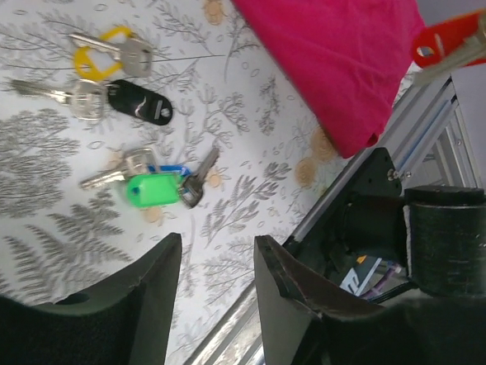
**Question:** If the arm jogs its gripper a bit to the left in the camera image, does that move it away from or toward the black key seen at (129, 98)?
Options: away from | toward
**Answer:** toward

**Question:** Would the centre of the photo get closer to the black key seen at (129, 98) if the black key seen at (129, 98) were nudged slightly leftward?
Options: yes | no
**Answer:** no

